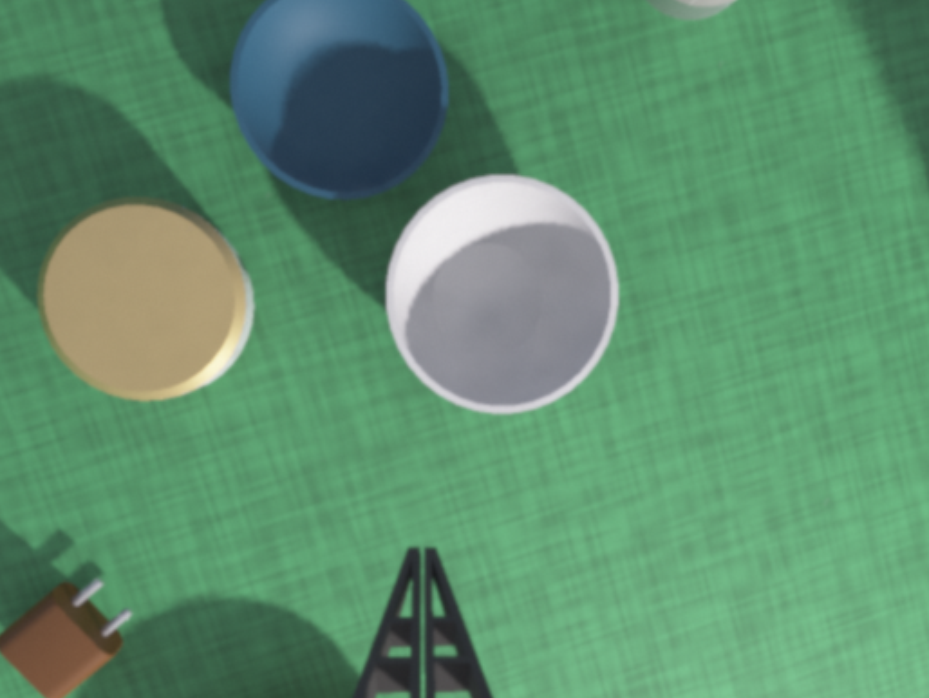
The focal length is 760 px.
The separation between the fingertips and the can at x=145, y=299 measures 207 mm.
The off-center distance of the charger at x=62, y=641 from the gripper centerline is 160 mm left.
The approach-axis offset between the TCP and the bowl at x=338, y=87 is 235 mm.
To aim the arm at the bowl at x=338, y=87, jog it 37 mm left and 99 mm up.
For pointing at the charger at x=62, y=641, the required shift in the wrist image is down.
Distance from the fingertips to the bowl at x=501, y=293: 219 mm.
